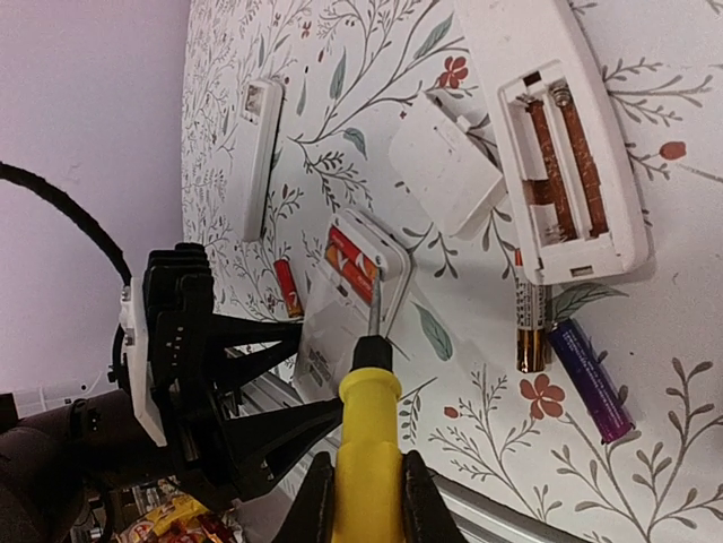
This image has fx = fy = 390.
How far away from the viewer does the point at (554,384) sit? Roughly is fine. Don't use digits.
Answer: one hundred twenty-two millimetres
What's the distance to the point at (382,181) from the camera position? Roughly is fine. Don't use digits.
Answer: one hundred eighty-seven millimetres
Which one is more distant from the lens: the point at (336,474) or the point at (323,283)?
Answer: the point at (323,283)
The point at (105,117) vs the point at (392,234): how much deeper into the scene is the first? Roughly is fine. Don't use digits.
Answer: three hundred seventy-seven millimetres
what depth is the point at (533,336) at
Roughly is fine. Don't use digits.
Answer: one hundred nineteen millimetres
